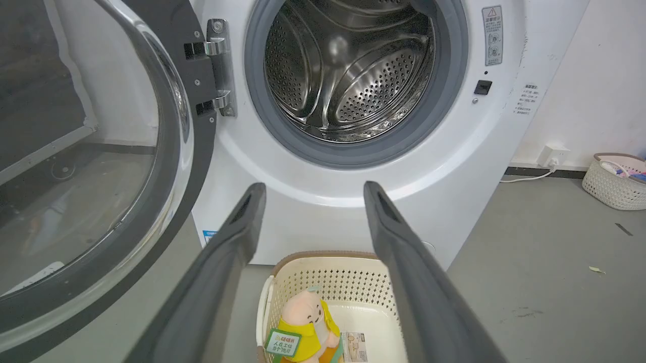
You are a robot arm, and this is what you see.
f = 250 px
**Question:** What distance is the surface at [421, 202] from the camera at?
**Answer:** Depth: 49.3 cm.

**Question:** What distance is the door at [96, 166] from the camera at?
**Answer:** Depth: 25.9 cm.

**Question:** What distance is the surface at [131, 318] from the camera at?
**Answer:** Depth: 51.8 cm.

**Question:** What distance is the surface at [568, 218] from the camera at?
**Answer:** Depth: 86.1 cm.

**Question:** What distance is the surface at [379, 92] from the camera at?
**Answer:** Depth: 71.8 cm.

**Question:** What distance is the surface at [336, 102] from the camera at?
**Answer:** Depth: 77.3 cm.

